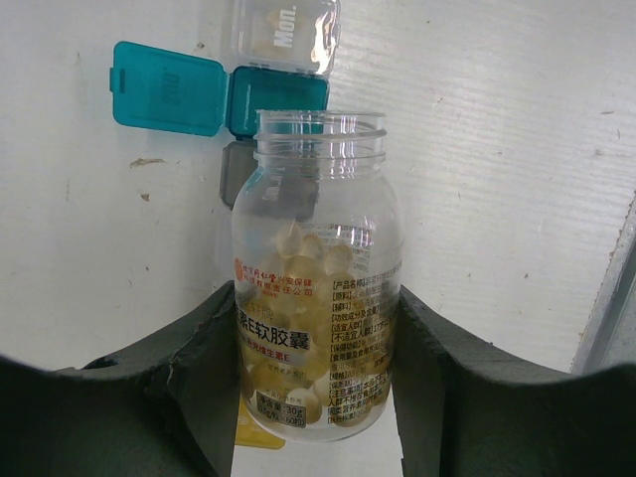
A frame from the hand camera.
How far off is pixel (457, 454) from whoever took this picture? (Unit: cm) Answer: Approx. 7.1 cm.
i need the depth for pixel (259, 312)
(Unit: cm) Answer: Approx. 10.4 cm.
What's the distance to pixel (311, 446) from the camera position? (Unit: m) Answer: Approx. 0.219 m.
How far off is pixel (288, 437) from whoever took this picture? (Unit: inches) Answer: Approx. 4.4 in.
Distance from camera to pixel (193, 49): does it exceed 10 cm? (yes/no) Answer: Yes.
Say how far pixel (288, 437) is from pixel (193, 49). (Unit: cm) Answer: Approx. 15.8 cm.
